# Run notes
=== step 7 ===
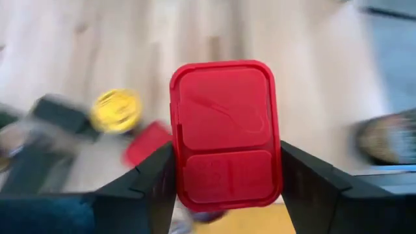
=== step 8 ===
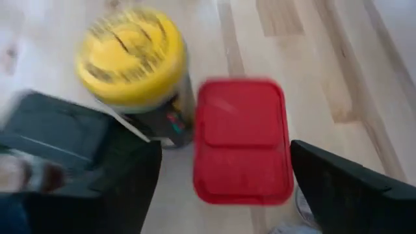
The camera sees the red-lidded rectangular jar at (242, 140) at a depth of 101 mm.
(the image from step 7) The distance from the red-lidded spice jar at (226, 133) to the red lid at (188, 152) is 19 mm.
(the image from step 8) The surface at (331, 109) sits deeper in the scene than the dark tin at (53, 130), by 87 mm.
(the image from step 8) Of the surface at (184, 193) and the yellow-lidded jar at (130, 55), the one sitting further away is the surface at (184, 193).
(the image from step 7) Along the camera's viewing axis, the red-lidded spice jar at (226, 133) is 91 mm out.
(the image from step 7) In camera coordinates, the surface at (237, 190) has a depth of 91 mm.
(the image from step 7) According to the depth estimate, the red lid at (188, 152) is 92 mm from the camera.
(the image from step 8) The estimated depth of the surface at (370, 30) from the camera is 219 mm.
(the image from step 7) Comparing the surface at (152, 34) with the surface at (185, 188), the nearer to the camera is the surface at (185, 188).
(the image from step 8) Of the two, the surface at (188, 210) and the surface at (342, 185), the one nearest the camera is the surface at (342, 185).
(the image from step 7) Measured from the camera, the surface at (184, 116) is 91 mm away.
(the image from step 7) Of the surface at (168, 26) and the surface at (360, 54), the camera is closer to the surface at (360, 54).
